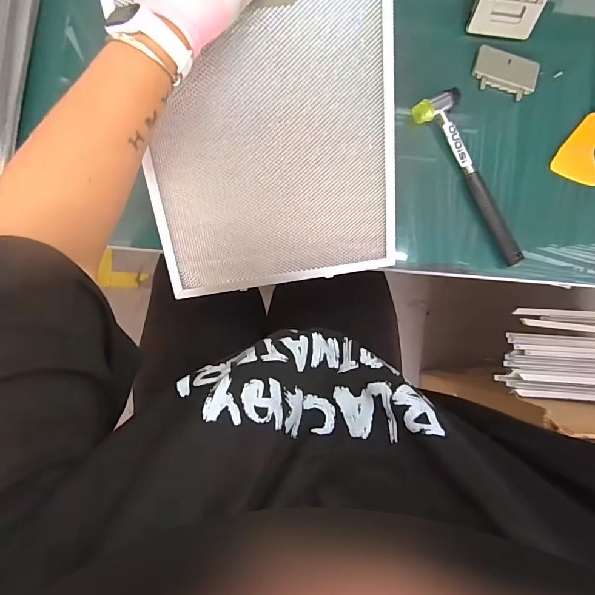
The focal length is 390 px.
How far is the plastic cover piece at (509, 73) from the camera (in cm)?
53.0
